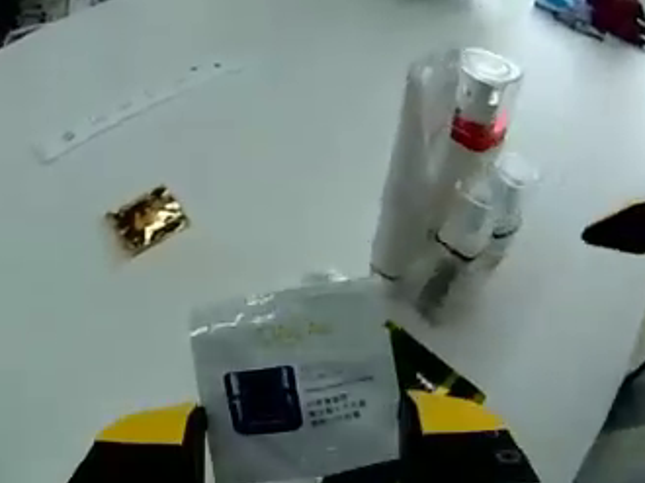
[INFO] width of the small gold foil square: 0.062 m
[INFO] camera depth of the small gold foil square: 0.360 m
